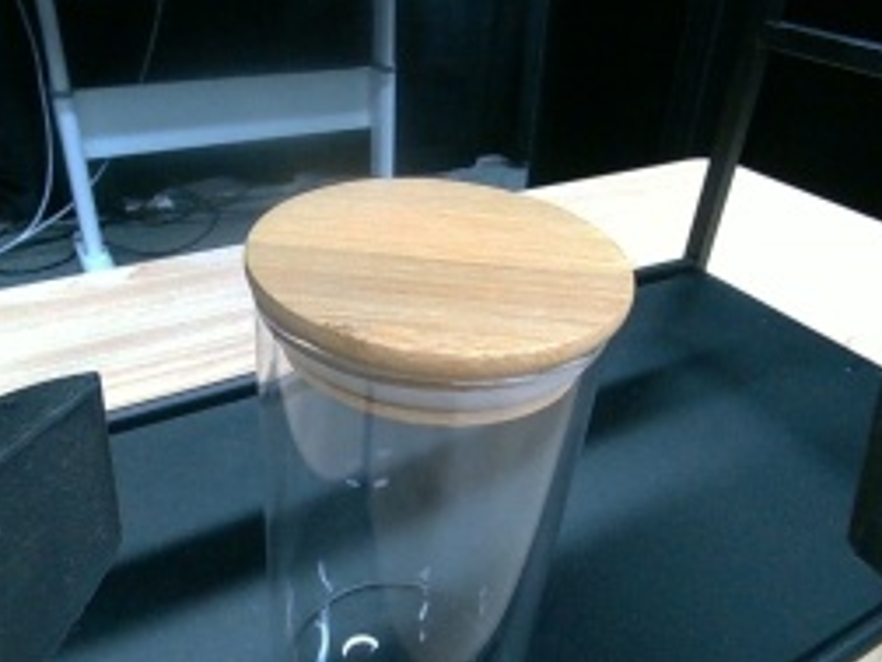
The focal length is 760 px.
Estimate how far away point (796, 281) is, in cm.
44.2
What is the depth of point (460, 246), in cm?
13.6
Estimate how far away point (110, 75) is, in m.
1.81
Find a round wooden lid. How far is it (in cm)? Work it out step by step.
Pixel: (446, 281)
Endpoints: (250, 281), (631, 281)
Size in the image = 631 - 250 = 381 px
Real size ≈ 6.4 cm
Depth = focal length × real size / size in the image = 760 × 6.4 / 381 = 12.8 cm
